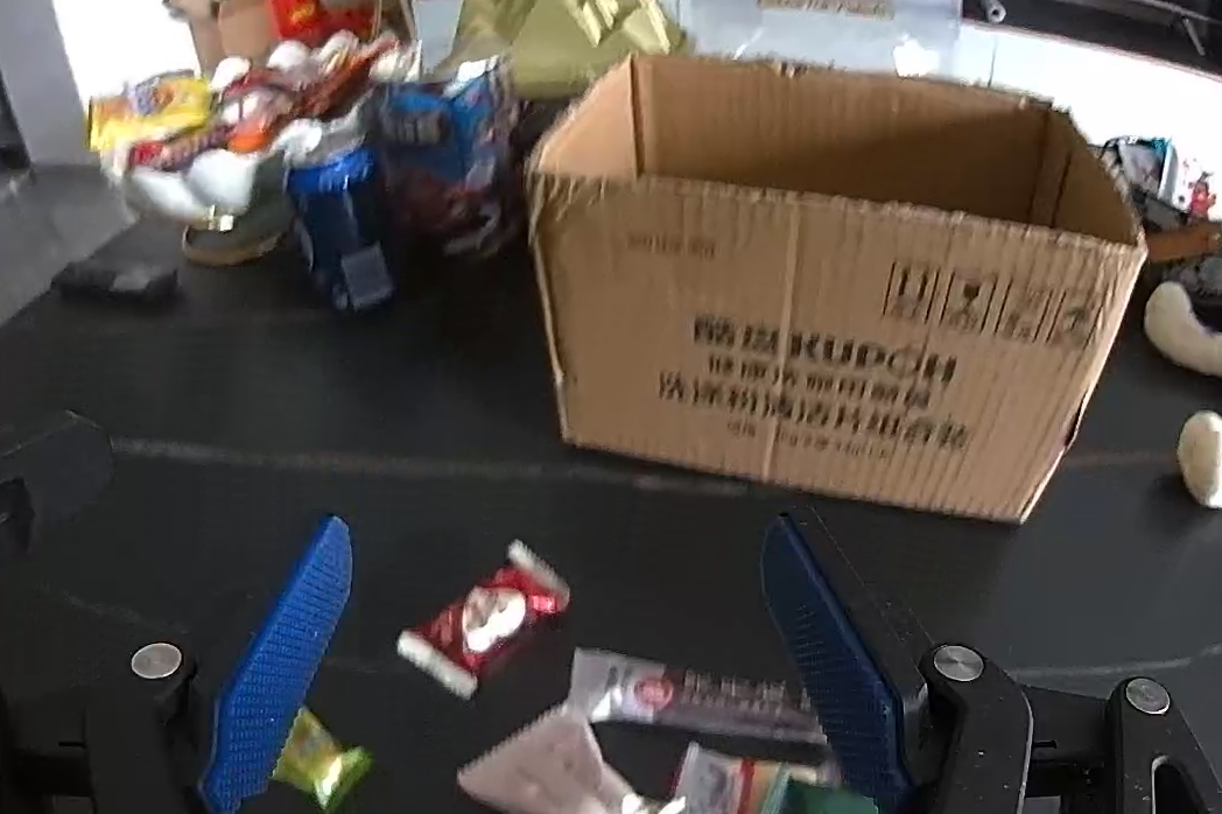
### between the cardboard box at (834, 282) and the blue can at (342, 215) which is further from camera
blue can

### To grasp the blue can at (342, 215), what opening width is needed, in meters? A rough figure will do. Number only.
0.06

